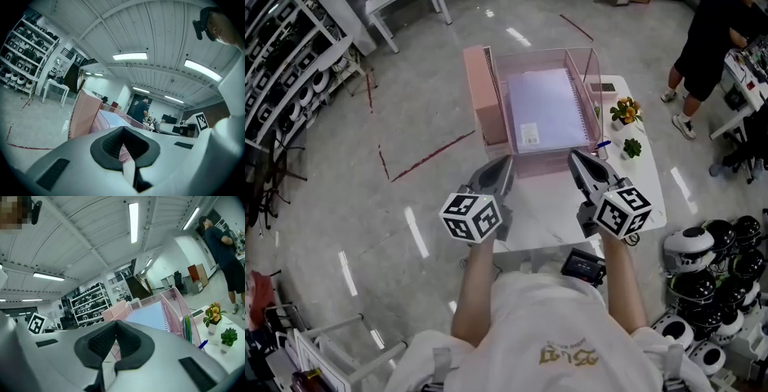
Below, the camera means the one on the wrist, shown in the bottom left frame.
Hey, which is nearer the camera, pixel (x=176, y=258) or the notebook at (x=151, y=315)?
Closer: the notebook at (x=151, y=315)
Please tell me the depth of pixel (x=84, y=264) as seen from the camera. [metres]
Close to 2.35 meters.
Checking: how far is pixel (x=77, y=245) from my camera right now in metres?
It's 1.34 meters away.
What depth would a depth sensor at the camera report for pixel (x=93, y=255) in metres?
Maybe 2.07 meters.
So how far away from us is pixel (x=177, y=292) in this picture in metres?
0.31 meters, roughly.
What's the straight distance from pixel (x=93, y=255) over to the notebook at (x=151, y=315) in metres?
Best guess: 2.64 meters.
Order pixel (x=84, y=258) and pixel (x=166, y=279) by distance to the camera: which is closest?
It looks like pixel (x=84, y=258) is nearer.
